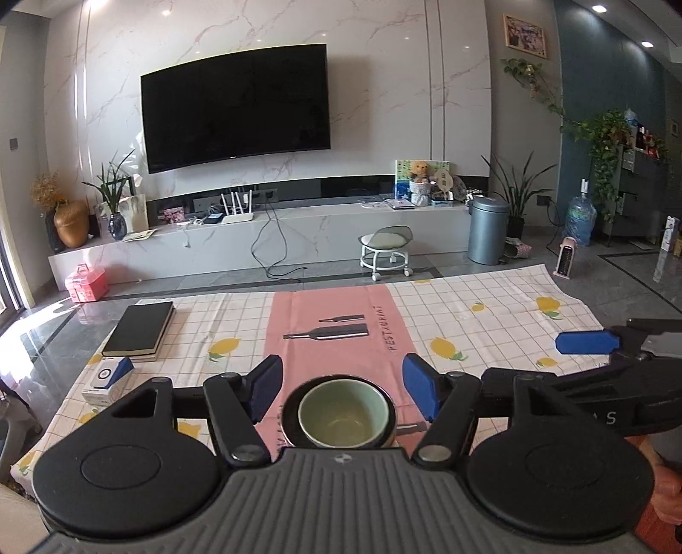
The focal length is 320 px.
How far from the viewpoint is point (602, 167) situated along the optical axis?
198.8cm

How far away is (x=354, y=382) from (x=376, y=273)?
1408 mm

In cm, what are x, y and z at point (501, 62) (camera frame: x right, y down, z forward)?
(120.3, -167.6, 172.9)

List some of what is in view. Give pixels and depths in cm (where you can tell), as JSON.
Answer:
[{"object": "dark TV", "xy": [237, 113], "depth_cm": 166.2}, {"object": "grey floor", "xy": [631, 273]}, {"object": "marble wall", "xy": [384, 85], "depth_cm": 176.6}, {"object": "long ledge", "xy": [299, 230], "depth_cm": 189.7}, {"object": "stool", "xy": [386, 249], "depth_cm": 174.7}]

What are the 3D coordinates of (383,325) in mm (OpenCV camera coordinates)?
(90, 86, 673)

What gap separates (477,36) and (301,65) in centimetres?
132.5

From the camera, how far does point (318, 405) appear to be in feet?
1.155

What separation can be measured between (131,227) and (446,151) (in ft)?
7.506

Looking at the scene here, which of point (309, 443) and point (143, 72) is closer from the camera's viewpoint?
point (309, 443)

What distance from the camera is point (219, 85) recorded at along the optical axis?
1555 mm

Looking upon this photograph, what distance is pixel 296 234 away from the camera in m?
1.907

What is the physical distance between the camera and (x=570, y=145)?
2.021 meters

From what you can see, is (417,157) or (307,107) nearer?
(307,107)

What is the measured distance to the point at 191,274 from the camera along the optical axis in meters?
1.924

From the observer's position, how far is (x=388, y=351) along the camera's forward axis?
0.596m

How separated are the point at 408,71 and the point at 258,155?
1.144 meters

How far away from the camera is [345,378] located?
0.374m
